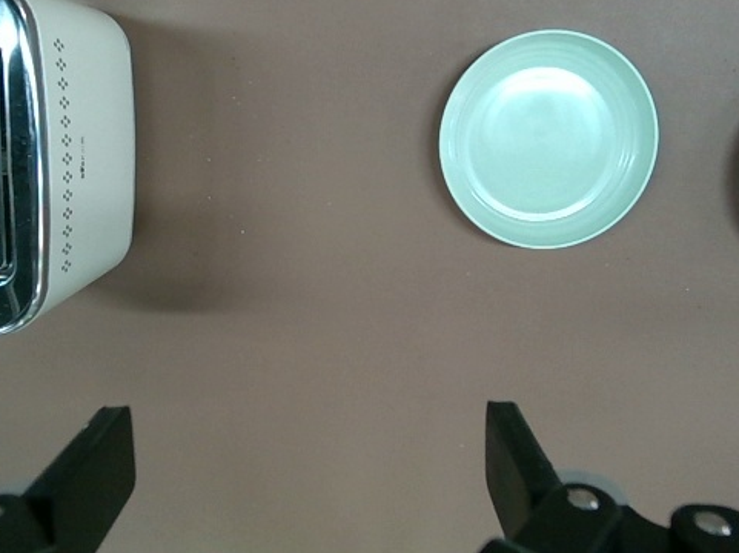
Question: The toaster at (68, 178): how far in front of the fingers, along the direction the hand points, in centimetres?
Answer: 26.6 centimetres in the pointing direction.

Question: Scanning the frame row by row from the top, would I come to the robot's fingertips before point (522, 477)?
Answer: Yes.

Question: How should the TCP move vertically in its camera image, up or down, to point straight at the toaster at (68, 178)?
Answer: Camera frame says up.

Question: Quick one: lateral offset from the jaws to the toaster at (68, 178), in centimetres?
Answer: Probably 19.2 centimetres left.

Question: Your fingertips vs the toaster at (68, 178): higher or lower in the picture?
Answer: The fingertips are lower in the picture.

